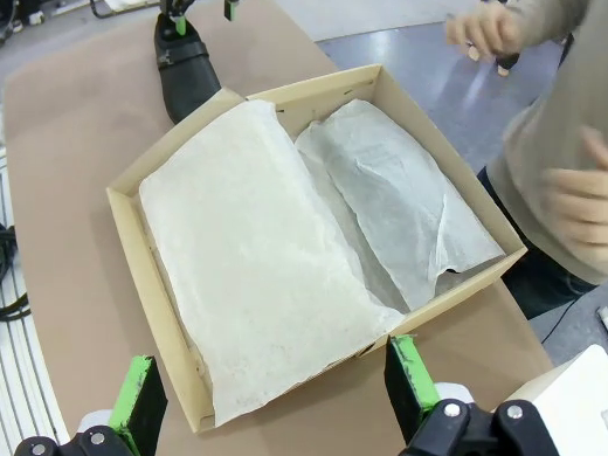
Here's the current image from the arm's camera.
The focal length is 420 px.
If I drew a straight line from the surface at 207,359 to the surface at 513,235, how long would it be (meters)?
0.386 meters

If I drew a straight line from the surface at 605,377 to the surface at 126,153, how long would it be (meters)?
0.702 meters

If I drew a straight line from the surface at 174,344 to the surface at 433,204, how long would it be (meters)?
0.339 meters

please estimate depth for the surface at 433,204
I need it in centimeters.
48.8 centimeters

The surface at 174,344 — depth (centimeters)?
44.2 centimeters

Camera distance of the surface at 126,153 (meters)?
0.597 meters

